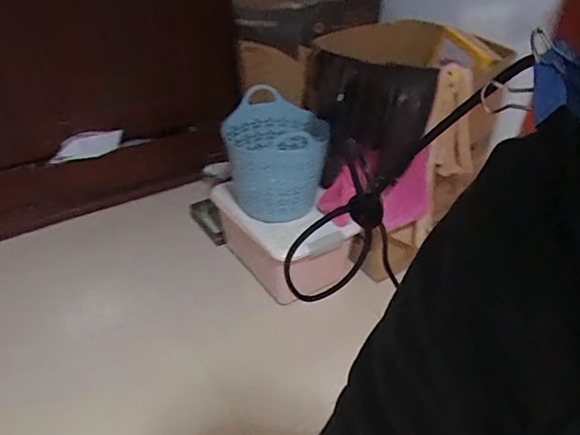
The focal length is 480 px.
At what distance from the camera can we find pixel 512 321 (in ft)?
0.809

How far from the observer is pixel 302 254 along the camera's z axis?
1.544 m

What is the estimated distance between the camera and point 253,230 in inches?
61.30

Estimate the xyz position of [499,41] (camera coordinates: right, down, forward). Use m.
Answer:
(0.755, -0.635, 1.713)

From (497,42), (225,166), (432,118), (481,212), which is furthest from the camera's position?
(225,166)

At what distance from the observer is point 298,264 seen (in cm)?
155.0

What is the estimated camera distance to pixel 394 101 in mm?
1309

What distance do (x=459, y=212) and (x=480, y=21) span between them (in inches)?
67.53

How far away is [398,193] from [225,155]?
1095 millimetres

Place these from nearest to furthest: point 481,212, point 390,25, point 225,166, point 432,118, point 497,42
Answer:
point 481,212 < point 432,118 < point 390,25 < point 497,42 < point 225,166

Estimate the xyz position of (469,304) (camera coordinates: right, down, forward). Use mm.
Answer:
(95, 46, 251)

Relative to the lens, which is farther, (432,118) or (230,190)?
(230,190)

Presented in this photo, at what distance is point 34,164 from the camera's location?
1.667 m

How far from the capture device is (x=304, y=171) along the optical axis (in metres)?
1.513

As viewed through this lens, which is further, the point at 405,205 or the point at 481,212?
the point at 405,205

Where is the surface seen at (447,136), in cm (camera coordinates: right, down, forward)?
(49.5, -25.5, 149.2)

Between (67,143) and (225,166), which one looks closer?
(67,143)

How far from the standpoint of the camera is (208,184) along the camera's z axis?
242.6 cm

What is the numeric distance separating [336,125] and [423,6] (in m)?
0.522

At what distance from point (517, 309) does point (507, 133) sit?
5.117ft

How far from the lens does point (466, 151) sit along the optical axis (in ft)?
5.179

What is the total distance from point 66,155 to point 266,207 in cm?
78.4

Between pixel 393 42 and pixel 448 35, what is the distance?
0.803 feet
